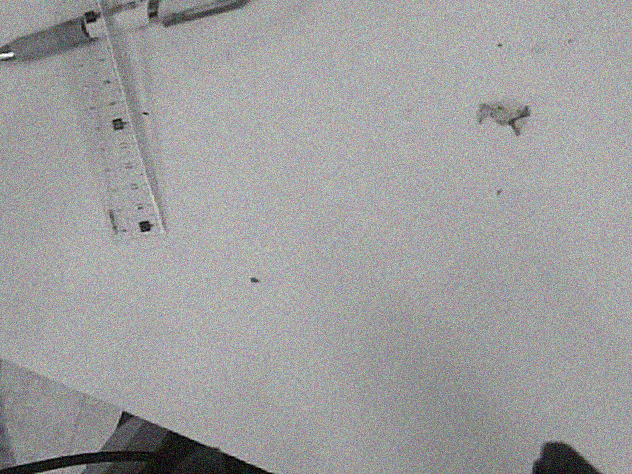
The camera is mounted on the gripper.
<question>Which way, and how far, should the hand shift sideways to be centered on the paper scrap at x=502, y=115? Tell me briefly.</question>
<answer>I'd say 0.063 meters right.</answer>
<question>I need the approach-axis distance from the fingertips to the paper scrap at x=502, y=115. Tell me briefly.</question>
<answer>Approximately 0.240 meters.</answer>
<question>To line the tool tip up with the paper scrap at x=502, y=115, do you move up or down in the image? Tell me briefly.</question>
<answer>Move the hand up.</answer>
